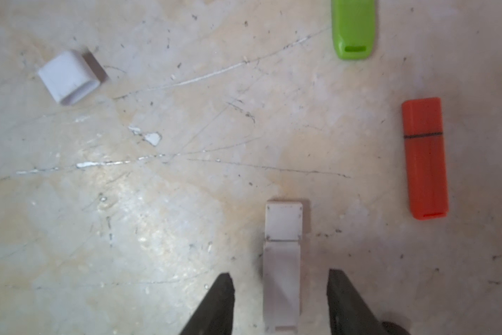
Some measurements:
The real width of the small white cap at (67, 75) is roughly 20 mm.
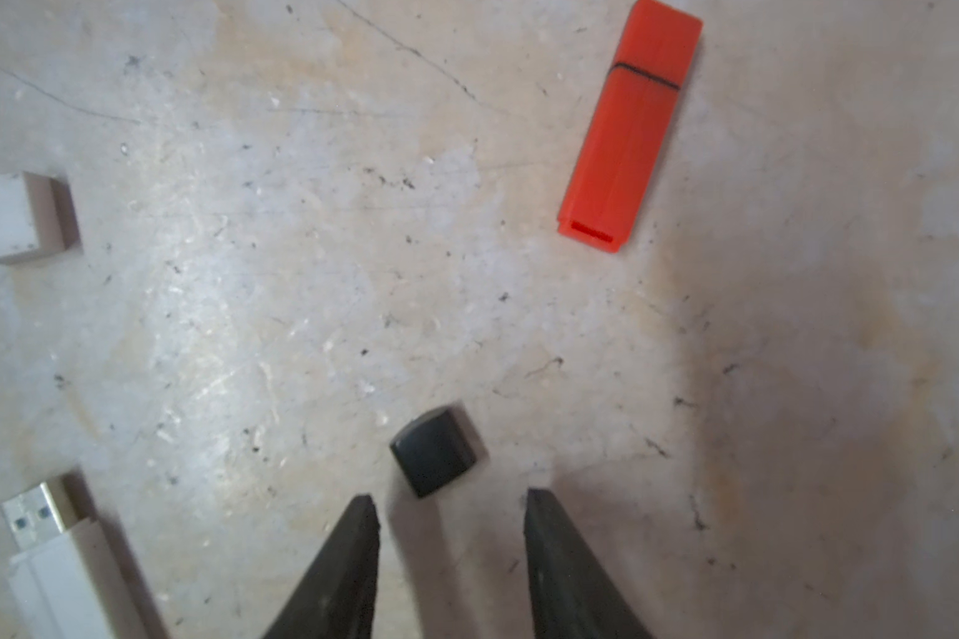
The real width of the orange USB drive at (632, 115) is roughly 18 mm.
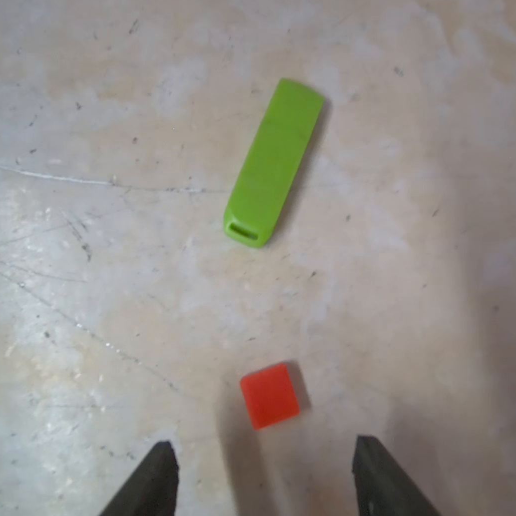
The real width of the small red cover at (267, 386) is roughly 17 mm.
